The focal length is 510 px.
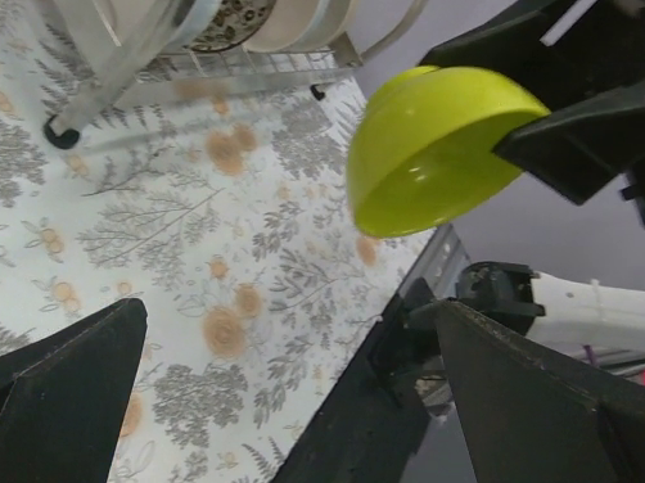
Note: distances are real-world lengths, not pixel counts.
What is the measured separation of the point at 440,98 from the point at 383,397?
0.37 metres

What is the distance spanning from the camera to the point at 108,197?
347 mm

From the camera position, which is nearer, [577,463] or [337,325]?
[577,463]

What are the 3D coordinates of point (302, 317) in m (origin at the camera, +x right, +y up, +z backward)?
(-0.019, -0.071, -0.467)

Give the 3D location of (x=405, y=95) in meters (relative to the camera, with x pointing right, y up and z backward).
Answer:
(0.038, 0.067, -0.236)

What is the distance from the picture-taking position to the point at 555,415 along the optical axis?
0.278ft

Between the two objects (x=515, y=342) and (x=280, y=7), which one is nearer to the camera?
(x=515, y=342)

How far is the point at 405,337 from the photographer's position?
1.902 ft

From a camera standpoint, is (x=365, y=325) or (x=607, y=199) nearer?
(x=365, y=325)

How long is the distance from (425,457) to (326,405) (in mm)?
167

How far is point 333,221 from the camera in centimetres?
57.1

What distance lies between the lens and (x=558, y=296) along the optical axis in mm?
518

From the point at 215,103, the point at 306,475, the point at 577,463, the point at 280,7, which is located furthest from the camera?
the point at 215,103

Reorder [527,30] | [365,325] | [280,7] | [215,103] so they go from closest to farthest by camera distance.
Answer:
[527,30]
[280,7]
[215,103]
[365,325]

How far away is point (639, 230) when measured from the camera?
2.419 ft

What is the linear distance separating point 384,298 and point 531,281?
16.1 cm

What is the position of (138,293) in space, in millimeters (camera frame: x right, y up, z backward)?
(-126, -36, -338)

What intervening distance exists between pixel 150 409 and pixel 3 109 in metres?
0.21

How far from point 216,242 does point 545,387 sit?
351 millimetres

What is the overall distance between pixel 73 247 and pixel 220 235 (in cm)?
13.1

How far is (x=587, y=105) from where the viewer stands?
24.4cm

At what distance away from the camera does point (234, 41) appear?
1.269 feet

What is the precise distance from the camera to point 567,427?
81 mm
